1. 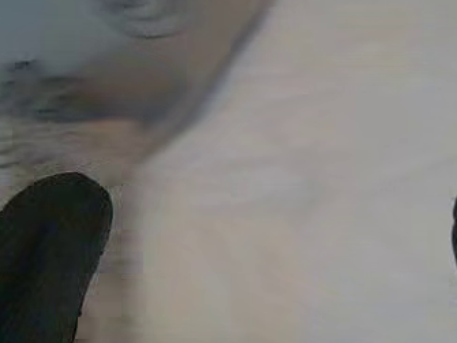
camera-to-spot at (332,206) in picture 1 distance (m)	0.383
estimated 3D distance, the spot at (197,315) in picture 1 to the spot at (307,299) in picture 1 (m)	0.065
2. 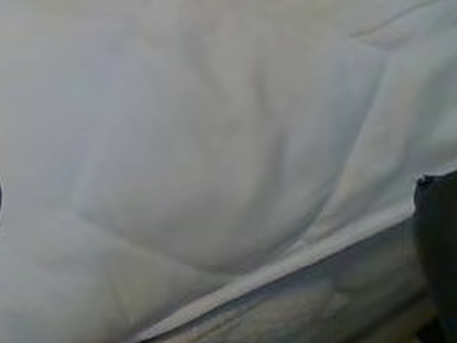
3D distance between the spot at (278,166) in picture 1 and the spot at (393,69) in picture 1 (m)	0.179
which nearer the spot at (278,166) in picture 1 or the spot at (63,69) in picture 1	spot at (63,69) in picture 1
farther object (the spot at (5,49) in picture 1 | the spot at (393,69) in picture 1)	spot at (393,69) in picture 1
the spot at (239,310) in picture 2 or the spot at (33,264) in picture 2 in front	spot at (33,264) in picture 2
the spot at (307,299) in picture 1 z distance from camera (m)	0.327
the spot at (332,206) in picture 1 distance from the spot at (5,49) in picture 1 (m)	0.228
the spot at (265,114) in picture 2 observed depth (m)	0.297
